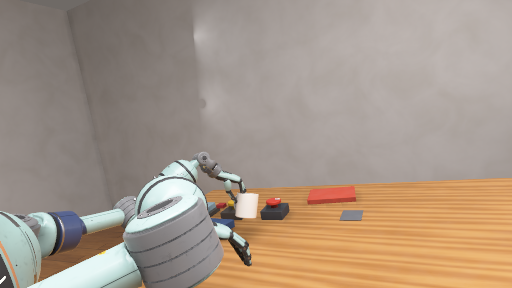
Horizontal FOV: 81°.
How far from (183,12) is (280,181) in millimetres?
2174

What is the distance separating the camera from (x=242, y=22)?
309.8 cm

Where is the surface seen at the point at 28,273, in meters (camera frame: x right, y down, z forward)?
(-0.440, 0.250, 0.578)

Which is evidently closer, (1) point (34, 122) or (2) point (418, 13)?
(2) point (418, 13)

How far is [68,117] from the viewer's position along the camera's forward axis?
156.36 inches

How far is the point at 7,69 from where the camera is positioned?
3393 millimetres

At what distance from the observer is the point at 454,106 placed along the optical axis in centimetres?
248.0

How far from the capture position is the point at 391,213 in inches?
50.08

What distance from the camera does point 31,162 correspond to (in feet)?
11.543

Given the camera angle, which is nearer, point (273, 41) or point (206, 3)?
point (273, 41)

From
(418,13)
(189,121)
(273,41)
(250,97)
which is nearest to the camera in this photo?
(418,13)

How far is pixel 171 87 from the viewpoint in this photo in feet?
11.842

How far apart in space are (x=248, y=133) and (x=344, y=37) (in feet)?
4.460

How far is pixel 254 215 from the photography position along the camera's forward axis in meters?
1.199

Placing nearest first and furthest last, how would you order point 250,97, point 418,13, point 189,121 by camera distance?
point 418,13 < point 250,97 < point 189,121

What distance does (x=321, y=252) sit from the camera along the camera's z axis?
1050 millimetres

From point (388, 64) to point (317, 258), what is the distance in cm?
216.0

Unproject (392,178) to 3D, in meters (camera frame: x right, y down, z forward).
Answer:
(1.266, 0.320, 2.776)

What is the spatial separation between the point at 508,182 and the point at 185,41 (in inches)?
123.46

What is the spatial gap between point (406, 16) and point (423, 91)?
644mm

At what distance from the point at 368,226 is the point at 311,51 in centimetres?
207.5

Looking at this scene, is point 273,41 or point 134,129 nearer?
point 273,41

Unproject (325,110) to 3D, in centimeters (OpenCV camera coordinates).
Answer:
(67.7, -32.6, 291.4)
